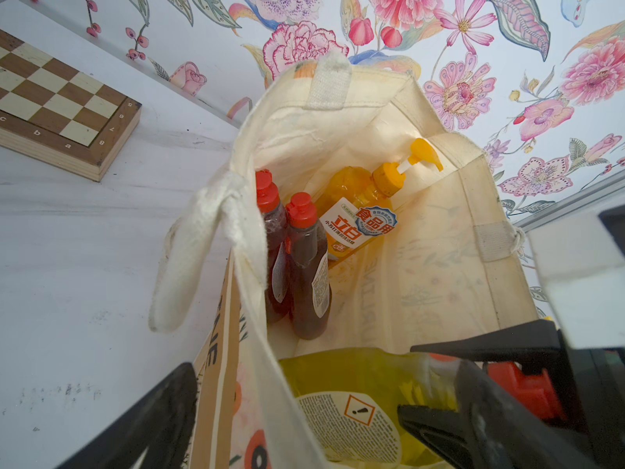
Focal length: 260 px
* **the bag at (435,284) camera range:** 11.0 inches
* **more distant of pixel (191,113) / pixel (385,183):** pixel (191,113)
* **farther one between pixel (298,41) and pixel (585,450):** pixel (298,41)
* **distance from the bag at (435,284) to pixel (585,450):** 7.6 inches
* **pixel (74,313) depth (from camera):** 10.6 inches
* **viewer distance to pixel (453,30):** 16.3 inches
